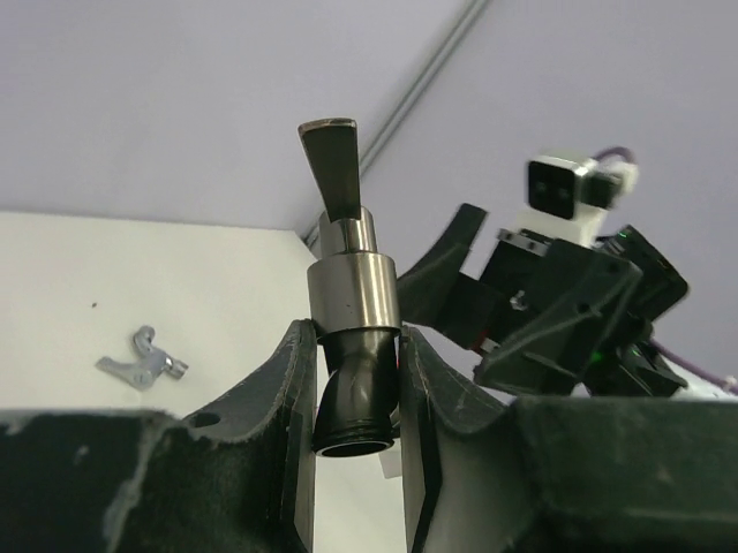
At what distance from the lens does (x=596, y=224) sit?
32.0 cm

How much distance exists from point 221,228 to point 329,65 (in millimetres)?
365

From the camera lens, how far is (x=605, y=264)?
271 millimetres

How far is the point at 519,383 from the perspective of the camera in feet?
0.84

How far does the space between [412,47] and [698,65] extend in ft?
1.56

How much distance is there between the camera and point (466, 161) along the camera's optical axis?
906 millimetres

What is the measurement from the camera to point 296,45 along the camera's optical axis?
2.314ft

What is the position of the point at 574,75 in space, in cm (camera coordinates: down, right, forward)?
(-35.9, 36.1, 79.2)

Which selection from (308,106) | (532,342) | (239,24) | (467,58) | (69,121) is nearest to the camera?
(532,342)

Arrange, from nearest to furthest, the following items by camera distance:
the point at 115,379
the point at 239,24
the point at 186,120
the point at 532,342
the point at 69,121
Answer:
1. the point at 532,342
2. the point at 115,379
3. the point at 69,121
4. the point at 239,24
5. the point at 186,120

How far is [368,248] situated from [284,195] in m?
0.84

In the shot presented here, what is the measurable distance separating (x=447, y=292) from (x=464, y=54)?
2.405 feet

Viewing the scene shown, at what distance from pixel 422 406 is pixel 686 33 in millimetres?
885

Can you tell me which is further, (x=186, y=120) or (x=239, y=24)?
(x=186, y=120)

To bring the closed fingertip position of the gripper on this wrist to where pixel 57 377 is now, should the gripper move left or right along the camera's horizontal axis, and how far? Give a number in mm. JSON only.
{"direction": "left", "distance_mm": 332}

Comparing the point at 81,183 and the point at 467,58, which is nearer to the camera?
the point at 81,183

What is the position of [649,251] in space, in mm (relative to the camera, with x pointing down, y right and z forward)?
(-20, 207, 332)

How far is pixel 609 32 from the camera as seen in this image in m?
0.76

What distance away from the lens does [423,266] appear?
32.0cm

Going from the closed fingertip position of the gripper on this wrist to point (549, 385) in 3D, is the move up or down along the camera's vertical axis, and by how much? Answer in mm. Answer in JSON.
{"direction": "down", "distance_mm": 47}

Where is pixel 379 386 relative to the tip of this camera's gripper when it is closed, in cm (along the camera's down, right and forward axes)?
(1.2, 0.6, -2.4)

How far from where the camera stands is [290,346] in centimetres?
11.9

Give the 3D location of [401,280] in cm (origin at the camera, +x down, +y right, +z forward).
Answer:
(0.1, 2.2, 30.9)

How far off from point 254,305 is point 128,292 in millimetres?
204

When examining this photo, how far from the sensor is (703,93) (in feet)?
2.27

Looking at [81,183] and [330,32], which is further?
[330,32]

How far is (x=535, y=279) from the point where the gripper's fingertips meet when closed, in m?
0.20
